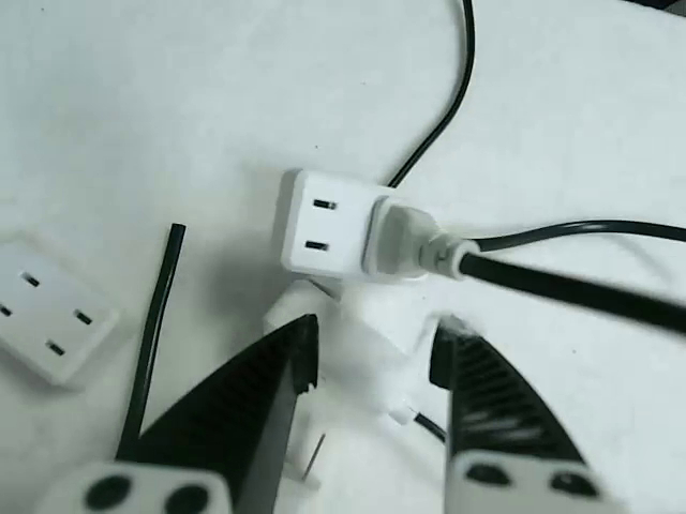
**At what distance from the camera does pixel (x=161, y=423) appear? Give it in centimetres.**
Around 9.0 centimetres.

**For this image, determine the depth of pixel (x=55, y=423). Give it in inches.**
About 6.5 inches from the camera.

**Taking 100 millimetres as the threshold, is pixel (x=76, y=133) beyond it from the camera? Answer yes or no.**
Yes

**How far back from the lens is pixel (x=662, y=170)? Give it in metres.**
I'd estimate 0.204 metres.

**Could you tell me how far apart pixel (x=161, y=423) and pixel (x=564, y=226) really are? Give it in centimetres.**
Somewhere around 16.6 centimetres.

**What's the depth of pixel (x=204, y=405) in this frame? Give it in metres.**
Roughly 0.095 metres from the viewpoint.

